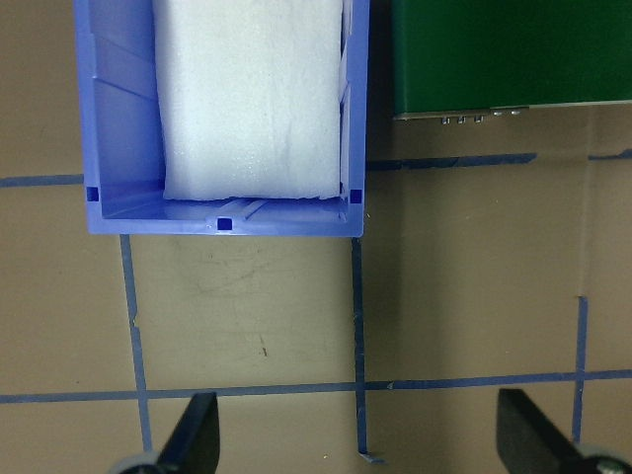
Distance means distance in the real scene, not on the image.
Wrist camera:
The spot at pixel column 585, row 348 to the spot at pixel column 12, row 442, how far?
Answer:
approximately 644 mm
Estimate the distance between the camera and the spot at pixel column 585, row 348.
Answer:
approximately 494 mm
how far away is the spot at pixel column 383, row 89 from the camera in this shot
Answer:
approximately 447 mm
